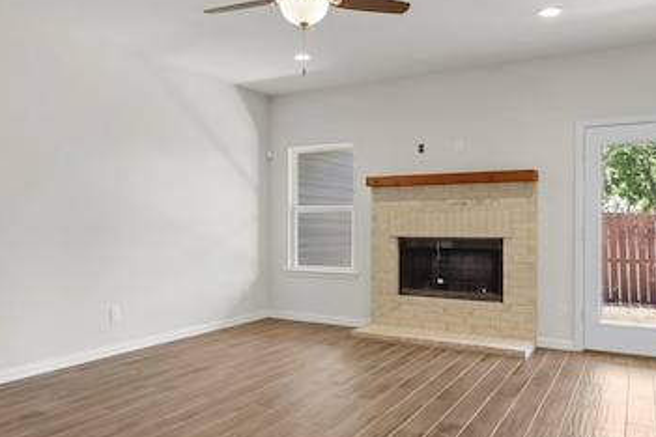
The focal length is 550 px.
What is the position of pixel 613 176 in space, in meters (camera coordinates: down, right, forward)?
(-0.36, 2.52, 5.07)

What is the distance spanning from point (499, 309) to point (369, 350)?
4.45 ft

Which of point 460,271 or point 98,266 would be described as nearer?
point 98,266

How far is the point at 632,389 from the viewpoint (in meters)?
3.95

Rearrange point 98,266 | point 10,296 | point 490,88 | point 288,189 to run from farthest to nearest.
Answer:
point 288,189, point 490,88, point 98,266, point 10,296

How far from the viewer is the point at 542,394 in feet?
12.4

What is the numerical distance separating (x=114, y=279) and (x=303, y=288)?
2461 mm

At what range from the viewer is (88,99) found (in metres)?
4.59

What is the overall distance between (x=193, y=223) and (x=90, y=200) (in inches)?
50.7

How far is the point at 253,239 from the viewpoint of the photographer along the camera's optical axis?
661 centimetres

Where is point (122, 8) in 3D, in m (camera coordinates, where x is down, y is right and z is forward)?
(-1.52, -1.50, 3.97)

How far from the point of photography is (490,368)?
449cm

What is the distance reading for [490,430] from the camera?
3.12 meters

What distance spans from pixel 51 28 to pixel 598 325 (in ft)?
17.3

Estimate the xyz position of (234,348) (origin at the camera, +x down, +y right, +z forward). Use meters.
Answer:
(1.22, -0.88, 5.06)

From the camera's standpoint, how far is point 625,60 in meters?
5.06

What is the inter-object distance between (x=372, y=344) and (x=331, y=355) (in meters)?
0.63

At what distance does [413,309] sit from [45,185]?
3.72m

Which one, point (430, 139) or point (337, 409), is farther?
point (430, 139)

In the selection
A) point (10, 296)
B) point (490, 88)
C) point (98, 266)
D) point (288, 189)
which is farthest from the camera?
point (288, 189)

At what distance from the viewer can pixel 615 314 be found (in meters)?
5.01

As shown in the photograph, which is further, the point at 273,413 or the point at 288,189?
the point at 288,189

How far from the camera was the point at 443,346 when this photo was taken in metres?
5.14
